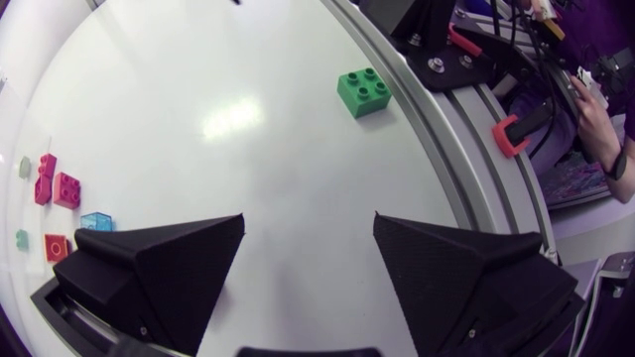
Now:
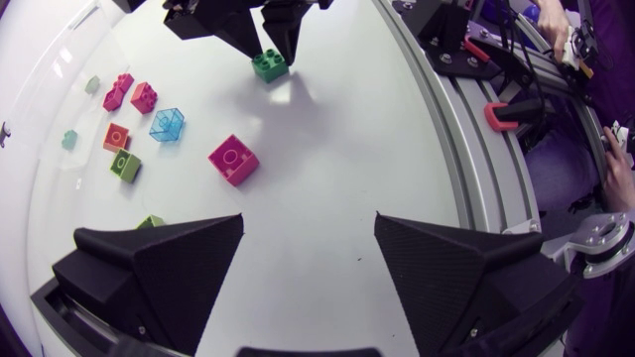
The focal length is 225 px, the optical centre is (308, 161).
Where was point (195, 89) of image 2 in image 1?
[114, 170]
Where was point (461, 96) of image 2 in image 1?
[462, 115]
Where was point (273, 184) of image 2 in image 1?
[245, 301]
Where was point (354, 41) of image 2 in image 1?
[299, 52]
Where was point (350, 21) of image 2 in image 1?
[288, 23]
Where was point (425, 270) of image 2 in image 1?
on the gripper
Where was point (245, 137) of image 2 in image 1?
hidden
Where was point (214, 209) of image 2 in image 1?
hidden
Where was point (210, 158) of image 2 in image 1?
hidden
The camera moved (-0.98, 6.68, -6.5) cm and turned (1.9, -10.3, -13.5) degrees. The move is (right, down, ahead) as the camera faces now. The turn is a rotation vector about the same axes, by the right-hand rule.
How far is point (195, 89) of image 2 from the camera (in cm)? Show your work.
In image 1: (114, 170)
Lens distortion: too large to triangulate
Depth by eye ≈ 25.4 cm
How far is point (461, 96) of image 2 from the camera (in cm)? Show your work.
In image 1: (462, 115)
Lens distortion: too large to triangulate
Depth by eye ≈ 17.9 cm
